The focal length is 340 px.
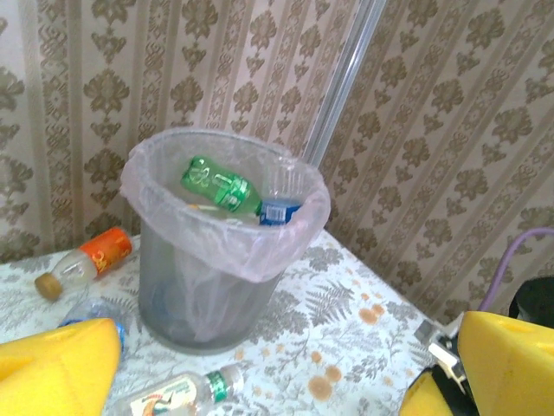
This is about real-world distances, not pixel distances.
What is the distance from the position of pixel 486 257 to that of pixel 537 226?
0.381 feet

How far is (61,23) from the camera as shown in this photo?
0.44 metres

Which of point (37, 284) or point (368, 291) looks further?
point (368, 291)

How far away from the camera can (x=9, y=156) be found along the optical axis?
48.5 cm

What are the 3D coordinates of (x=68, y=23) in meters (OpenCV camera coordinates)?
(-0.280, -0.245, 0.443)

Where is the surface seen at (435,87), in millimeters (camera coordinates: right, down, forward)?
(340, -265, 730)

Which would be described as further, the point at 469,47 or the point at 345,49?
the point at 345,49

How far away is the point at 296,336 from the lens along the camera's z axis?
61.6cm

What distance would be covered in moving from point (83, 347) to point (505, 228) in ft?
2.60

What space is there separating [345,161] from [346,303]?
15.42 inches

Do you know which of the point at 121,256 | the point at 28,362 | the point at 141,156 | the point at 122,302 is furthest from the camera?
the point at 121,256

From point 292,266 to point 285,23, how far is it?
51.3 centimetres

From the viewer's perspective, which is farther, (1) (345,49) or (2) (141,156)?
(1) (345,49)

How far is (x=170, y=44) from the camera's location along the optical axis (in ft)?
1.79

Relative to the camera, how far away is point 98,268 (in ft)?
1.85

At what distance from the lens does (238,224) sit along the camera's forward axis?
1.202 feet

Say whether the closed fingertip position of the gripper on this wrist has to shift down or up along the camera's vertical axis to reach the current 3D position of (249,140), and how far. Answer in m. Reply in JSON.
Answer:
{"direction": "up", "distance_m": 0.150}

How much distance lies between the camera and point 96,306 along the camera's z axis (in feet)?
1.72

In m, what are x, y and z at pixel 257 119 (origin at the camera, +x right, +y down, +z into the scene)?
(-0.052, -0.205, 0.776)

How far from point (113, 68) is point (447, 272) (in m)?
0.79

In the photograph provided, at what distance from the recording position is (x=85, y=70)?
48.7cm

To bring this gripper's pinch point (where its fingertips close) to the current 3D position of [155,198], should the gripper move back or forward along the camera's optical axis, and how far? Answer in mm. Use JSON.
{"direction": "forward", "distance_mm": 273}

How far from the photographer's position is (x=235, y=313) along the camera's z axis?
1.591 ft

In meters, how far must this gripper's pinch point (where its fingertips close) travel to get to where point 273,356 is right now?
0.52

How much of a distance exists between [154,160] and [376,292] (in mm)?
576

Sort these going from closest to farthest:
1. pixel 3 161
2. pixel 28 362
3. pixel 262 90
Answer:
pixel 28 362
pixel 3 161
pixel 262 90

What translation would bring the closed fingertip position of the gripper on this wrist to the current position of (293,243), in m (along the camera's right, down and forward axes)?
(0.013, 0.006, 0.300)
